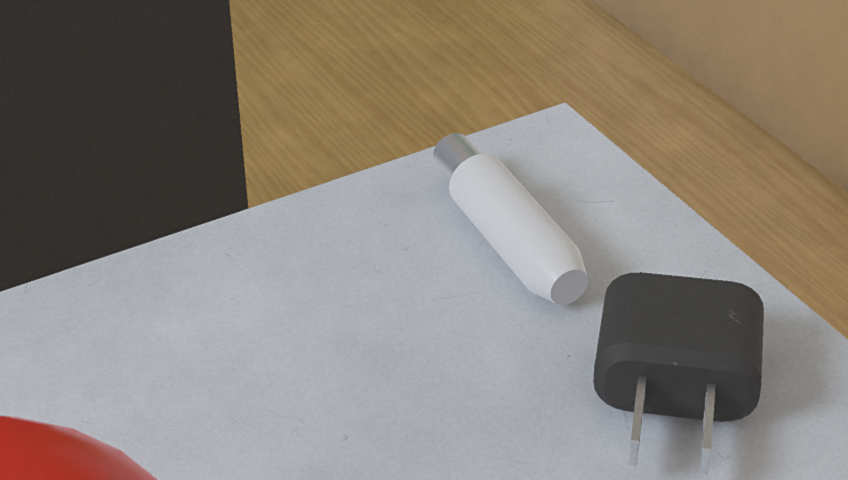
Quick one: the plug at <680, 351> or the spot at pixel <838, 259>, which is farther out from the camera? the spot at pixel <838, 259>
Quick one: the spot at pixel <29, 446> or the spot at pixel <461, 149>, which is farther out from the camera? the spot at pixel <461, 149>
Taking 21 cm as the threshold, is the spot at pixel <728, 418> beyond it from the camera? yep
What's the length of the vector from the plug at <680, 351> to the spot at pixel <838, 259> (centimeters)? 123.5 cm
Compute the depth of the spot at pixel <642, 251> in camera coordinates. [centimeters] 37.1 cm
